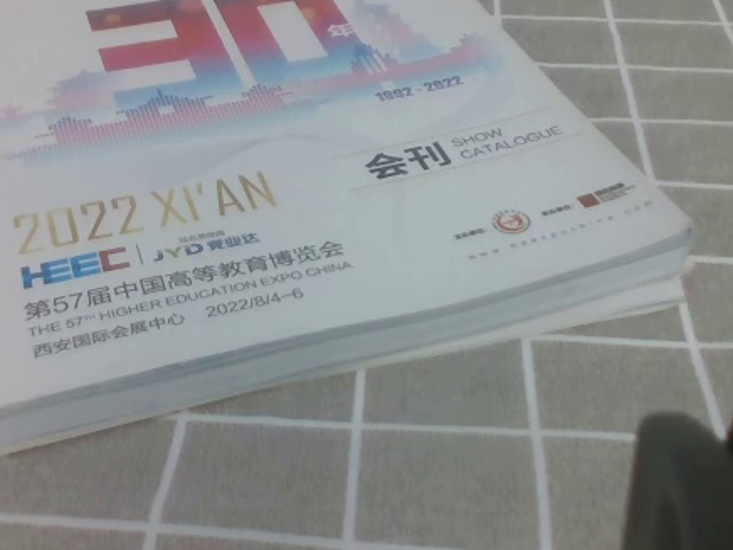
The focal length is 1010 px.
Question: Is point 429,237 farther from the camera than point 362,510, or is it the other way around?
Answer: point 429,237

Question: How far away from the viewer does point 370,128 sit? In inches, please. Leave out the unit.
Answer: 13.9

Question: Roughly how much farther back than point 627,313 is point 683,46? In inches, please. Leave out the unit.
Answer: 4.7

